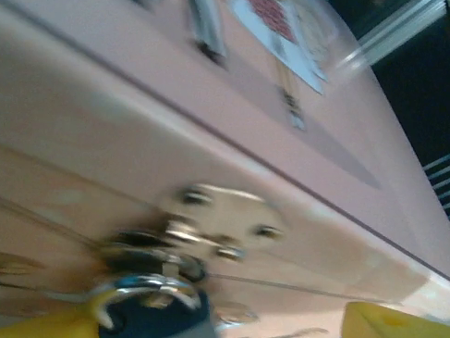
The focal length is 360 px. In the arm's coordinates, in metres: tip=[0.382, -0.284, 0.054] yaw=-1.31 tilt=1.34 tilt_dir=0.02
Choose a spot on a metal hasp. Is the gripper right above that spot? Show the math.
Metal hasp: pixel (225, 225)
Where the gripper would land: (229, 319)
Gap right in the image ≈ -0.030 m
Gap up in the image ≈ 0.000 m
Image right, in the arm's axes = (cos(yaw), sin(yaw)) = (cos(-1.31), sin(-1.31)) = (0.258, -0.966)
Image up, in the arm's axes = (-sin(yaw), cos(yaw)) = (0.966, 0.258)
Move = gap right × image right + gap up × image up = -0.030 × (0.258, -0.966) + 0.000 × (0.966, 0.258) = (-0.008, 0.029) m
Target = tip + move = (0.382, -0.284) + (-0.008, 0.029) = (0.374, -0.255) m
Length of the move = √((-0.008)² + 0.029²) = 0.030 m
Lined up (within 0.02 m)? 0.030 ≥ 0.02, so no
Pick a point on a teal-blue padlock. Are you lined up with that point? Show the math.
Teal-blue padlock: pixel (155, 326)
Where the gripper would land: (229, 319)
Gap right in the image ≈ -0.023 m
Gap up in the image ≈ -0.008 m
Image right, in the arm's axes = (cos(yaw), sin(yaw)) = (cos(-1.31), sin(-1.31)) = (0.258, -0.966)
Image up, in the arm's axes = (-sin(yaw), cos(yaw)) = (0.966, 0.258)
Move = gap right × image right + gap up × image up = -0.023 × (0.258, -0.966) + (-0.008) × (0.966, 0.258) = (-0.014, 0.020) m
Target = tip + move = (0.382, -0.284) + (-0.014, 0.020) = (0.368, -0.264) m
Length of the move = √((-0.014)² + 0.020²) = 0.024 m
Lined up (within 0.02 m)? 0.024 ≥ 0.02, so no
